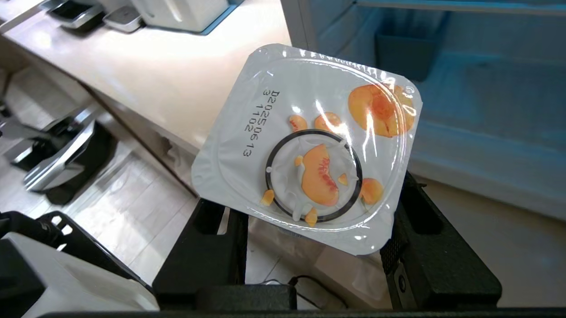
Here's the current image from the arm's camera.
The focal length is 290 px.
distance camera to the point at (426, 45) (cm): 40.0
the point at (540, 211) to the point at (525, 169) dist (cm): 4.9
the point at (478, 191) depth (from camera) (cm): 35.8
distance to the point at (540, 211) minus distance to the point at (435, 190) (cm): -7.4
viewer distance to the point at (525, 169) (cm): 33.6
